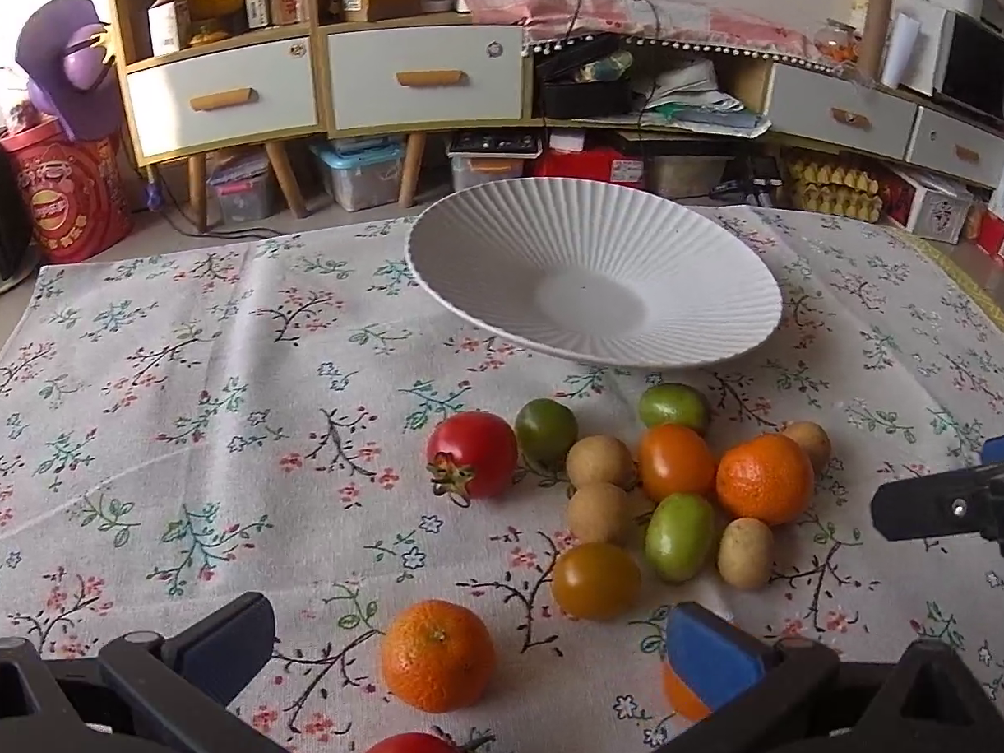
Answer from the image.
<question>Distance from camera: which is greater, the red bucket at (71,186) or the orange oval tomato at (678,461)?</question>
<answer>The red bucket.</answer>
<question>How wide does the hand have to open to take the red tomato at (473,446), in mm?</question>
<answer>37 millimetres.</answer>
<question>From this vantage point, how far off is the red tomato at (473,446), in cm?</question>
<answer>24.0 centimetres.</answer>
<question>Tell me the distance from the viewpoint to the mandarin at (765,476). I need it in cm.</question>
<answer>22.0 centimetres.</answer>
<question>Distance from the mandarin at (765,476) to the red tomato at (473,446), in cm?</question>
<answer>11.7 centimetres.</answer>
